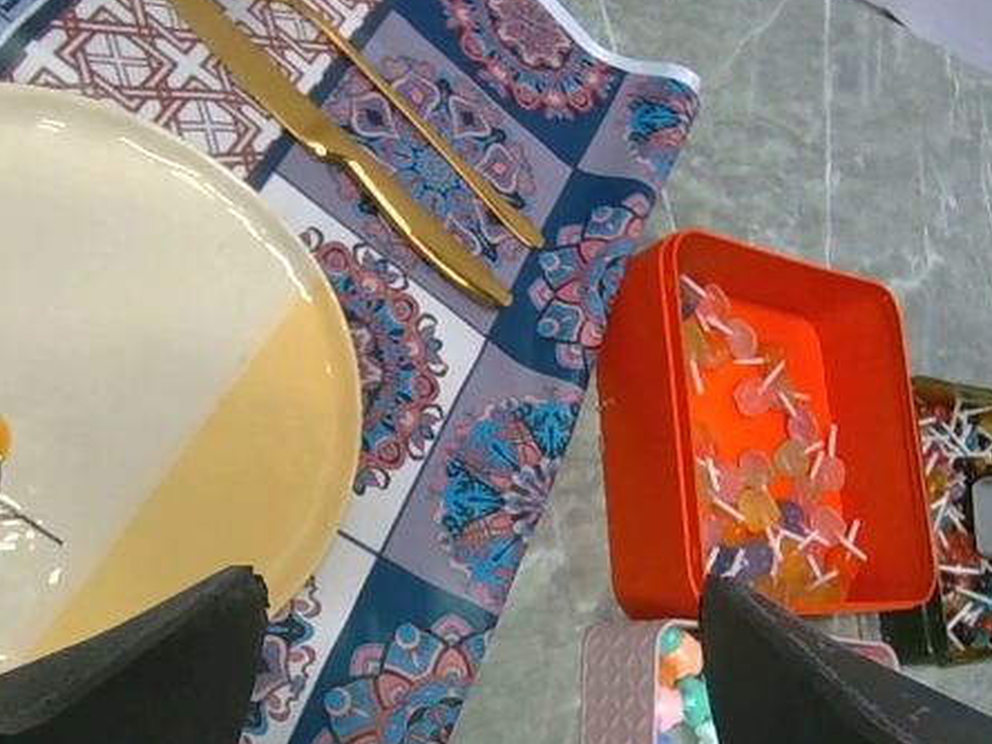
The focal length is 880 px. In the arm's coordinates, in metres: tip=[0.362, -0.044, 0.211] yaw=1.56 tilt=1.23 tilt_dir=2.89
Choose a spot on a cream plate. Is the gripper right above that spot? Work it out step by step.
Cream plate: pixel (83, 378)
Going straight down, the gripper lands at: (200, 660)
Offset right in the picture ≈ -0.050 m
Offset up in the picture ≈ 0.092 m
Picture right, in the arm's axes = (cos(yaw), sin(yaw)) = (cos(1.56), sin(1.56)) = (0.011, 1.000)
Picture up, in the arm's axes = (-sin(yaw), cos(yaw)) = (-1.000, 0.011)
Move = offset right · picture right + offset up · picture up = -0.050 · (0.011, 1.000) + 0.092 · (-1.000, 0.011) = (-0.093, -0.049) m
Goal = tip + move = (0.362, -0.044) + (-0.093, -0.049) = (0.269, -0.093) m
Distance to move = √((-0.093)² + (-0.049)²) = 0.105 m
Lined up (within 0.02 m)? 0.105 ≥ 0.02, so no
